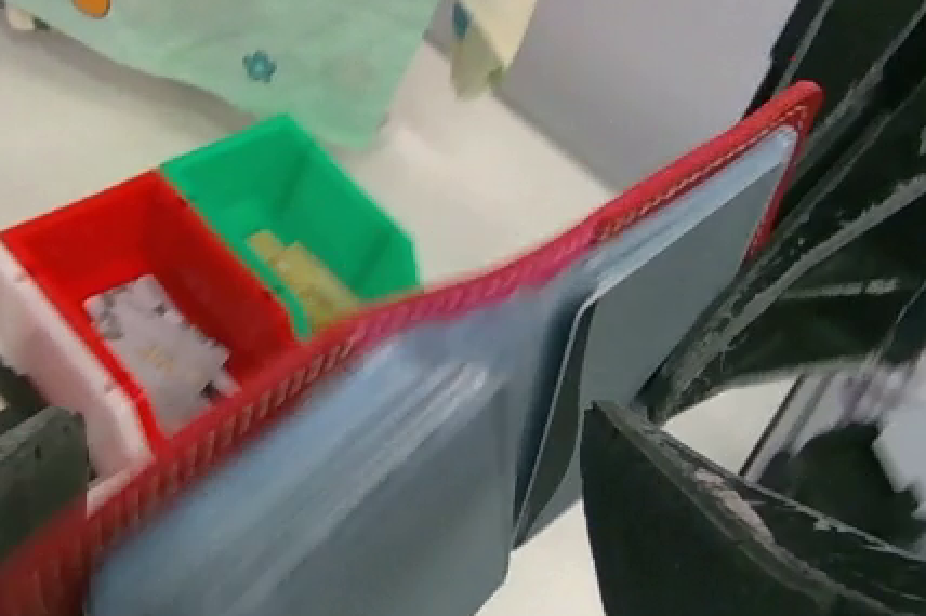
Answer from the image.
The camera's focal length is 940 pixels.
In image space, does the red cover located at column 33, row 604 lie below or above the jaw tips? below
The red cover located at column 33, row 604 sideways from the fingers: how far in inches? 1.4 inches left
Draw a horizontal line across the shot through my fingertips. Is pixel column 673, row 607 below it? yes
